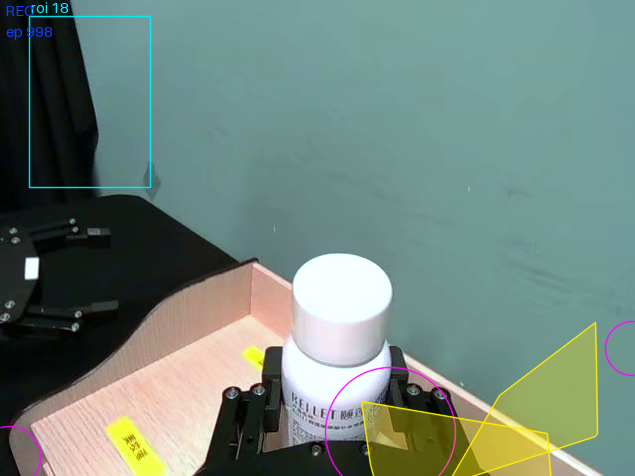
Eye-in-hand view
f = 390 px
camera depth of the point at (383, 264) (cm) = 42.9
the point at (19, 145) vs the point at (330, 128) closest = point at (330, 128)
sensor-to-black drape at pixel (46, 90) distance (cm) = 76.2
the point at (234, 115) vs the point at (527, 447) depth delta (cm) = 32.5
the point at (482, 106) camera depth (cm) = 32.0
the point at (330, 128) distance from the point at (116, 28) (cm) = 50.8
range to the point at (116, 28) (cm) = 67.9
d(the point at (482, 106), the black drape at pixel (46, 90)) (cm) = 82.1
